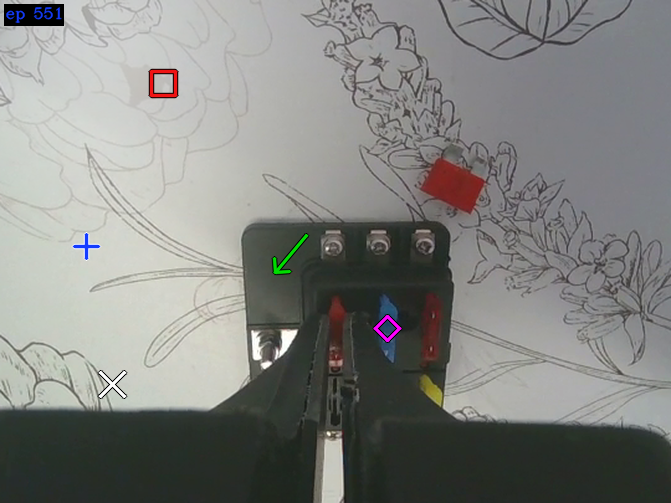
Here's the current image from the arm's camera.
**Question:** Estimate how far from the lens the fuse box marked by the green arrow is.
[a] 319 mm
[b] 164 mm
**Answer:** b

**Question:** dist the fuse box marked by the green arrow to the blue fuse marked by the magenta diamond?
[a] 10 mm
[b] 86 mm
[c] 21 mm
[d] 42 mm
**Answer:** d

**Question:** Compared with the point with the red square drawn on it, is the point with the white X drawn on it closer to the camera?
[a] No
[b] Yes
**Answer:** a

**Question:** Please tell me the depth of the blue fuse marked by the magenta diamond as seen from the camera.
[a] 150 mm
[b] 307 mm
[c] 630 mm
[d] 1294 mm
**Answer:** a

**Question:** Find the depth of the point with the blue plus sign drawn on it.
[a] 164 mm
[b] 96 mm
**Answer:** a

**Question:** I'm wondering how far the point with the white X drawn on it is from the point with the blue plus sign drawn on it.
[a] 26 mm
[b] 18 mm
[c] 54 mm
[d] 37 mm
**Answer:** c

